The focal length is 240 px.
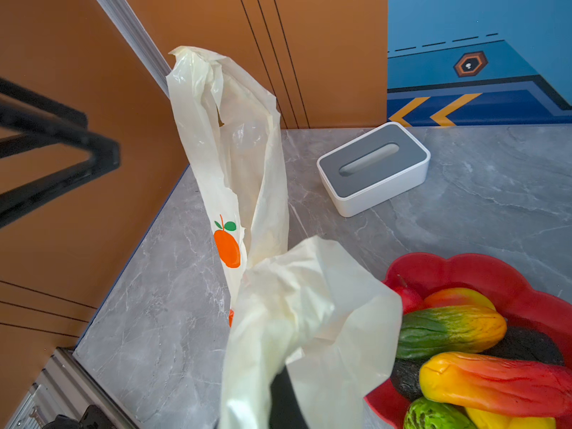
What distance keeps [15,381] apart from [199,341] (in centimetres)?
46.9

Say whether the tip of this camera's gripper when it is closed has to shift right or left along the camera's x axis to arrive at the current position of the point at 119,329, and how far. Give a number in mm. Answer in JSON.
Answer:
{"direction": "left", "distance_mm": 383}

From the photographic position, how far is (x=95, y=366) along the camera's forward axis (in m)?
0.51

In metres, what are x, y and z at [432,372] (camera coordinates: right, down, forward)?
(0.154, 0.157, 0.275)

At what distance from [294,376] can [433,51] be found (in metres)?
0.56

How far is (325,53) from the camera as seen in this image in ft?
1.70

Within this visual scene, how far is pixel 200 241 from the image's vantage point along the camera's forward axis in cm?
59.5

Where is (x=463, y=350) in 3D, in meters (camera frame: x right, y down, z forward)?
(0.199, 0.144, 0.297)

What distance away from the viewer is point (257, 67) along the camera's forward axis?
597 mm

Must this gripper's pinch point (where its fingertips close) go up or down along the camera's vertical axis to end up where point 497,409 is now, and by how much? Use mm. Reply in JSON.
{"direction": "down", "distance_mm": 118}

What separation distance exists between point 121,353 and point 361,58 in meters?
0.79

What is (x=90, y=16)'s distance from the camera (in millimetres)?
524

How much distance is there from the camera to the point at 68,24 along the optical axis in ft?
1.60

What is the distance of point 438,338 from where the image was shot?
0.30 meters

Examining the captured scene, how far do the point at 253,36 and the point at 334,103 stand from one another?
0.24 metres

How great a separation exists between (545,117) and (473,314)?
436 millimetres

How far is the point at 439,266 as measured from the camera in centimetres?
37.3

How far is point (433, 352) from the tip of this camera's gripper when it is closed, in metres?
0.29

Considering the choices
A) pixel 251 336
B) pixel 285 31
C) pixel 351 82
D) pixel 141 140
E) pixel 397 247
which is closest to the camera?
pixel 251 336

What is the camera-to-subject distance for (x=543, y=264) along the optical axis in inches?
14.86

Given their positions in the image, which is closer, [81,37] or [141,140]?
[81,37]

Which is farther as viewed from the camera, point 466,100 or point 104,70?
point 104,70

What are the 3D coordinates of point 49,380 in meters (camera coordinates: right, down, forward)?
(-0.556, 0.365, 0.525)

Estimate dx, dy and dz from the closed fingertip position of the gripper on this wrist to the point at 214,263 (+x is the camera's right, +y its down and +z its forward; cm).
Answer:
(-15.9, 5.8, 45.5)

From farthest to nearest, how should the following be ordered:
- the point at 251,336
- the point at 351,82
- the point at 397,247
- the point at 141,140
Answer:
the point at 141,140 > the point at 351,82 > the point at 397,247 > the point at 251,336

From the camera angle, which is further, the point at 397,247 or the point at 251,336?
the point at 397,247

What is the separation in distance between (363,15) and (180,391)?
72.5 cm
